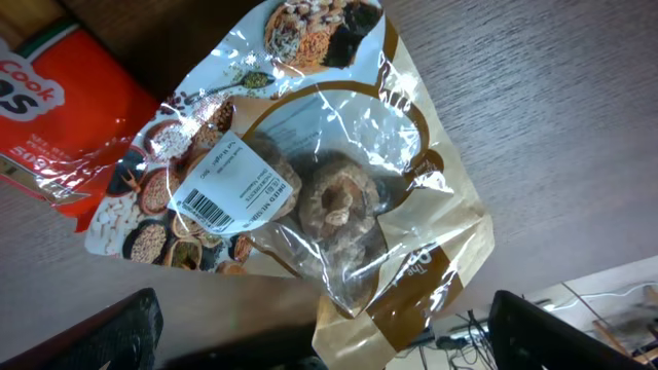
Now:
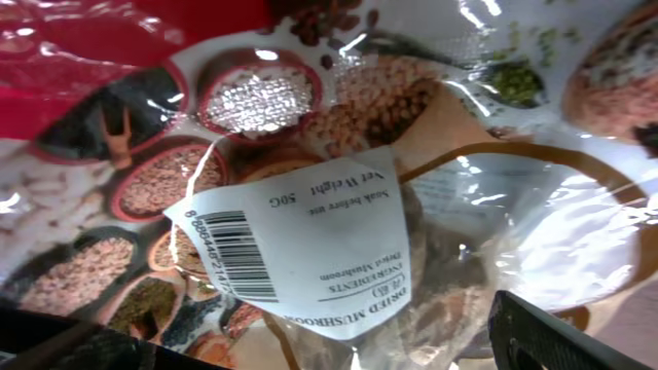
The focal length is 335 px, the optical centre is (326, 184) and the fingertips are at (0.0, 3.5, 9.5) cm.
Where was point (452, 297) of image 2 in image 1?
[333, 182]
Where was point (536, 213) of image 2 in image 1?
[330, 117]
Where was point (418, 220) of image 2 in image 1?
[272, 152]
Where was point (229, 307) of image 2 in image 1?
[230, 246]
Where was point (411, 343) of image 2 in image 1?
[322, 214]
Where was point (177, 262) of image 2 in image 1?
[189, 231]
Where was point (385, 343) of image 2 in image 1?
[307, 221]
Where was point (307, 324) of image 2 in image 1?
[251, 223]
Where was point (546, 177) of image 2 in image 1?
[319, 100]
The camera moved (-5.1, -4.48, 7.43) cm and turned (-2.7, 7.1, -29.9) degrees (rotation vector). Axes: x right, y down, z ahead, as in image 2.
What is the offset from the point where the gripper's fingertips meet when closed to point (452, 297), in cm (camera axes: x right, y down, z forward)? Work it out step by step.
Same point in image 1: (333, 182)
Lens distortion: small
Without the rotation = (333, 182) rotated by (2.7, -7.1, 29.9) degrees = (297, 160)
Disparity in x = 297 - 452 = -155 px
Pixels from centre = 297 - 326 = -29 px
Depth = (focal length * move right - pixels from centre * move ahead) / disparity = (335 * (-5.1) - (-29) * 7.43) / (-155) = (-1708.5 - (-215.47)) / (-155) = -1493.03 / (-155) = 9.6 cm
Right of the camera = (x - centre x) * depth / focal length = (452 - 326) * 9.6 / 335 = 3.6 cm
Down from the camera = (y - centre y) * depth / focal length = (297 - 184) * 9.6 / 335 = 3.2 cm
Offset = (right, down, depth) - fingertips = (3.6, 3.2, 9.6) - (0.0, 3.5, 9.5) = (3.6, -0.3, 0.1) cm
Between the fingers? maybe
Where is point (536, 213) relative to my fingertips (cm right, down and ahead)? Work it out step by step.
Same point in image 1: (330, 117)
Lens distortion: small
Without the rotation = (330, 117) rotated by (2.7, -7.1, 29.9) degrees = (327, 102)
Disparity in x = 327 - 536 = -209 px
Pixels from centre = 327 - 326 = 1 px
Depth = (focal length * move right - pixels from centre * move ahead) / disparity = (335 * (-5.1) - 1 * 7.43) / (-209) = (-1708.5 - 7.43) / (-209) = -1715.93 / (-209) = 8.2 cm
Right of the camera = (x - centre x) * depth / focal length = (536 - 326) * 8.2 / 335 = 5.1 cm
Down from the camera = (y - centre y) * depth / focal length = (213 - 184) * 8.2 / 335 = 0.7 cm
Offset = (right, down, depth) - fingertips = (5.1, 0.7, 8.2) - (0.0, 3.5, 9.5) = (5.1, -2.8, -1.3) cm
Between the fingers? no
